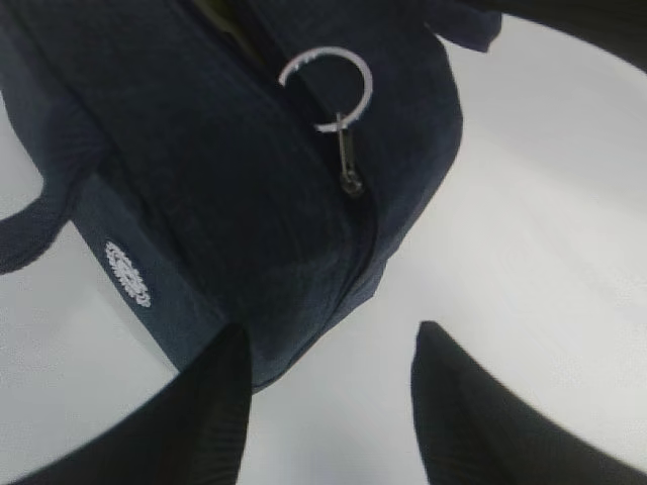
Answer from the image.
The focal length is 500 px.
<question>How far away from the viewer does the point at (3, 358) sit?
Options: 9.0 inches | 4.5 inches</question>
<answer>9.0 inches</answer>
<question>Please tell me the depth of the point at (407, 451) as seen from the camera.
Options: 17.8 inches | 9.6 inches</question>
<answer>9.6 inches</answer>
<question>How far is the point at (496, 197) from where the picture was taken?
Options: 12.3 inches | 26.1 inches</question>
<answer>12.3 inches</answer>
<question>what depth is the point at (473, 237) at
Options: 11.7 inches | 19.2 inches</question>
<answer>11.7 inches</answer>
<question>Are the camera and the point at (101, 295) separated by more than 19 inches?
Options: No | Yes</question>
<answer>No</answer>
<question>Need depth of the point at (482, 341) from the camera.
Options: 10.7 inches | 22.4 inches | 5.2 inches | 2.5 inches</question>
<answer>10.7 inches</answer>
